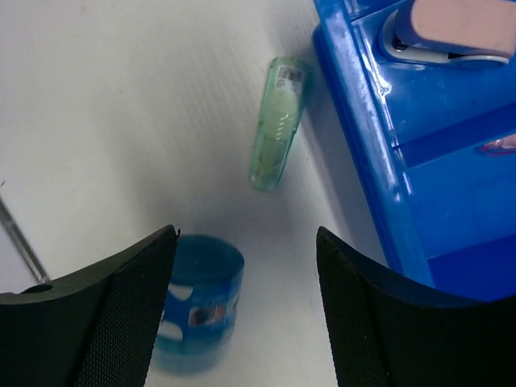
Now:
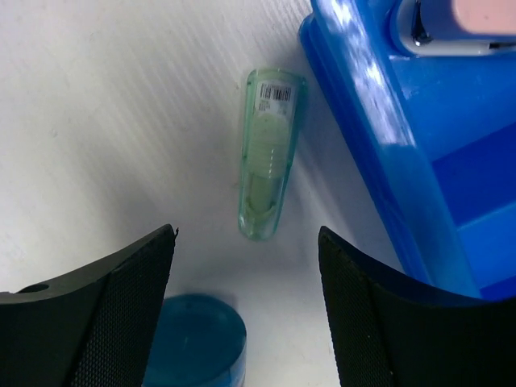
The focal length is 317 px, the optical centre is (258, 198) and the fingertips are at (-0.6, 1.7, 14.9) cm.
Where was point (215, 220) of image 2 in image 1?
[231, 172]
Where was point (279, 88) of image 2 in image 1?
[293, 71]
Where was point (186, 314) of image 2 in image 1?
[198, 245]
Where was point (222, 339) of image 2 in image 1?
[223, 262]
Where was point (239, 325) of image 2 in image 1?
[238, 256]
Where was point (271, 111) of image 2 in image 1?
[285, 88]
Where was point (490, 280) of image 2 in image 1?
[437, 250]
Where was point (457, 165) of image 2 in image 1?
[421, 148]
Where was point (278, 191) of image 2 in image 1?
[284, 151]
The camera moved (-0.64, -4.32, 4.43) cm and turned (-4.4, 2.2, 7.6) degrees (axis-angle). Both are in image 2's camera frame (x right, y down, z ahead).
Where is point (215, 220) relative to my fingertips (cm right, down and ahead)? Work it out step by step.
In image 1: (231, 172)
Lens distortion: small
With the camera's turn undone = (231, 172) rotated by (4.4, -2.2, -7.6) degrees = (214, 152)
Disparity in y = 152 - 220 = -68 px
Pixels from centre = 152 - 198 = -46 px
Depth = (focal length · move down - pixels from centre · move ahead) / disparity = (317 · (-4.32) - (-46) · 4.43) / (-68) = (-1369.44 - (-203.78)) / (-68) = -1165.66 / (-68) = 17.1 cm
Right of the camera = (x - centre x) · depth / focal length = (215 - 258) · 17.1 / 317 = -2.3 cm
Down from the camera = (y - centre y) · depth / focal length = (220 - 198) · 17.1 / 317 = 1.2 cm
Offset = (right, down, depth) - fingertips = (-2.3, 1.2, 17.1) - (-0.6, 1.7, 14.9) = (-1.7, -0.5, 2.2) cm
If I closed now, would that point be between the fingertips? no
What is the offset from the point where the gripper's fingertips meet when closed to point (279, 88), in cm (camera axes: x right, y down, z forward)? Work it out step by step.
In image 1: (293, 71)
Lens distortion: small
With the camera's turn undone = (293, 71) rotated by (4.4, -2.2, -7.6) degrees = (262, 39)
Disparity in y = 39 - 88 = -49 px
Pixels from centre = 39 - 198 = -159 px
Depth = (focal length · move down - pixels from centre · move ahead) / disparity = (317 · (-4.32) - (-159) · 4.43) / (-49) = (-1369.44 - (-704.37)) / (-49) = -665.07 / (-49) = 13.6 cm
Right of the camera = (x - centre x) · depth / focal length = (279 - 258) · 13.6 / 317 = 0.9 cm
Down from the camera = (y - centre y) · depth / focal length = (88 - 198) · 13.6 / 317 = -4.7 cm
Offset = (right, down, depth) - fingertips = (0.9, -4.7, 13.6) - (-0.6, 1.7, 14.9) = (1.5, -6.4, -1.3) cm
If I closed now, would that point be between the fingertips? no
